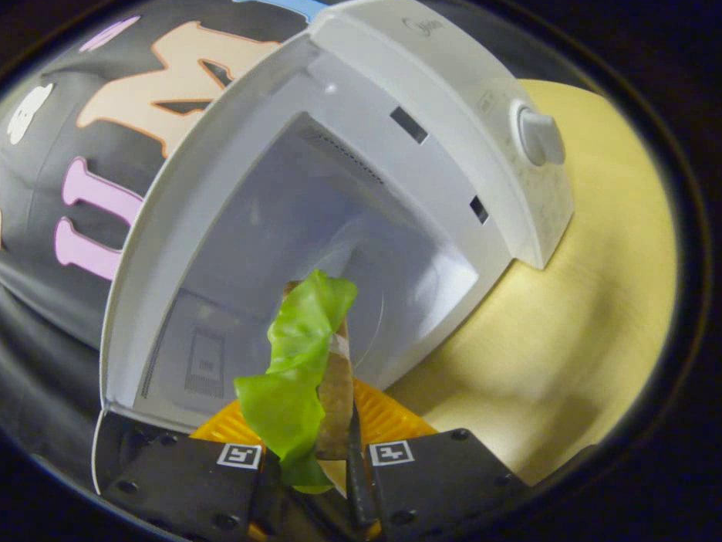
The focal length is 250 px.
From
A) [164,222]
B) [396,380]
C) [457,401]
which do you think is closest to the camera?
[164,222]

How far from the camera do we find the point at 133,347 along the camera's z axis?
102 mm

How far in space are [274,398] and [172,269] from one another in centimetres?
8.6

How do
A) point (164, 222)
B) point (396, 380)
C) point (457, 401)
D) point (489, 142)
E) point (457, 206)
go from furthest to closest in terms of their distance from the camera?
point (396, 380)
point (457, 401)
point (457, 206)
point (489, 142)
point (164, 222)

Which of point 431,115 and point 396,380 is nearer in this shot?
point 431,115

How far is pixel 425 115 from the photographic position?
0.10 meters

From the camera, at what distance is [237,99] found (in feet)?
0.23

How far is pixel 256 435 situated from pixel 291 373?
0.03 meters

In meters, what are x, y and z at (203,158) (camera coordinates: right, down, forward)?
(-0.063, -0.055, 0.078)

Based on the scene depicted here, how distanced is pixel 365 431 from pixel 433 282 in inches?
6.30

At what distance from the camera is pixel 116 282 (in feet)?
0.26

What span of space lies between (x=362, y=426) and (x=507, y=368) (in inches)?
6.16

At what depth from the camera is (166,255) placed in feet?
0.30

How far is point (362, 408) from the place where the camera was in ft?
0.32

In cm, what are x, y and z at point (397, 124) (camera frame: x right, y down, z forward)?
(2.2, -7.9, 10.0)

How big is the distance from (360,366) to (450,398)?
9.5 centimetres

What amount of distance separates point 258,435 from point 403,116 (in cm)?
16.5

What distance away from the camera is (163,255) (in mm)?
90

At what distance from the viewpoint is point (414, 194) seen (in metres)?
0.13

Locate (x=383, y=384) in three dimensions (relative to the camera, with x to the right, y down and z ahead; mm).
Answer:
(27, 124, 217)

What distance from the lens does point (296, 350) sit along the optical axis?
9.7 centimetres

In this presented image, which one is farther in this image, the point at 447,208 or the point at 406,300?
the point at 406,300
